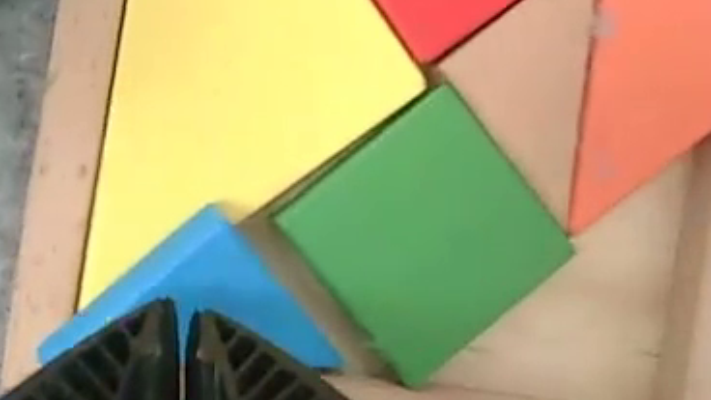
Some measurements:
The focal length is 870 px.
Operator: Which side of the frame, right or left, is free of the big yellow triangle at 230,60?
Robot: right
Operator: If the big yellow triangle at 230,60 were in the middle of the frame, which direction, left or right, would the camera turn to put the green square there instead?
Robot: right
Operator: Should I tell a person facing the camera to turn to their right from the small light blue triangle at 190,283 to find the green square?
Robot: no
